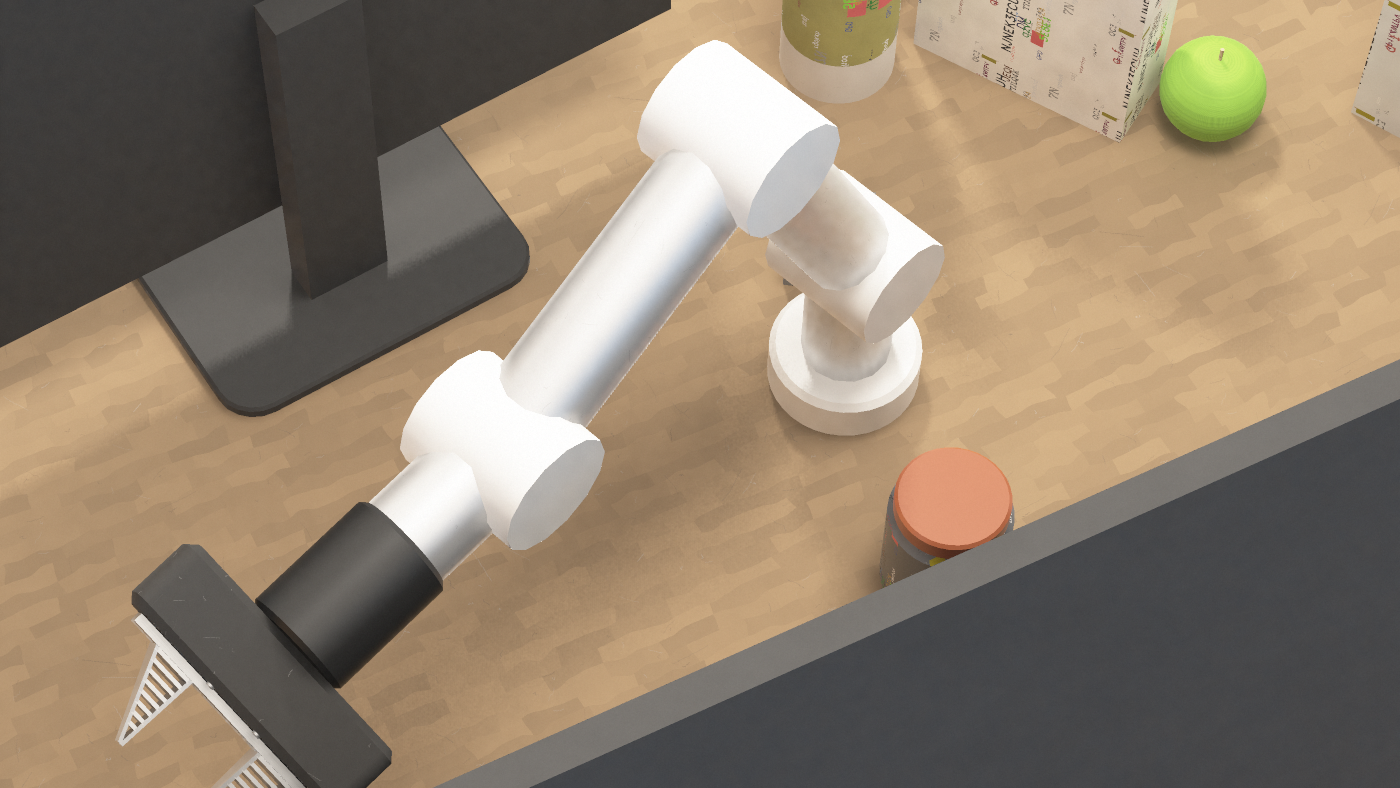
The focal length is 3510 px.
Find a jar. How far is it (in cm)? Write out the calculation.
Pixel: (943, 511)
Endpoints: (884, 528), (1004, 475)
Size in the image = sqrt((1004 - 884)^2 + (528 - 475)^2) = 131 px
True size ≈ 7.6 cm
Distance from the camera = focal length * true size / size in the image = 3510 * 7.6 / 131 = 203.6 cm
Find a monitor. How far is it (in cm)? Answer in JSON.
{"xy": [266, 170], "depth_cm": 210.2}
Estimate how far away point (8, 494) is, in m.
2.123
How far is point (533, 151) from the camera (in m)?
2.264
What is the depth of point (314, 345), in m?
2.172
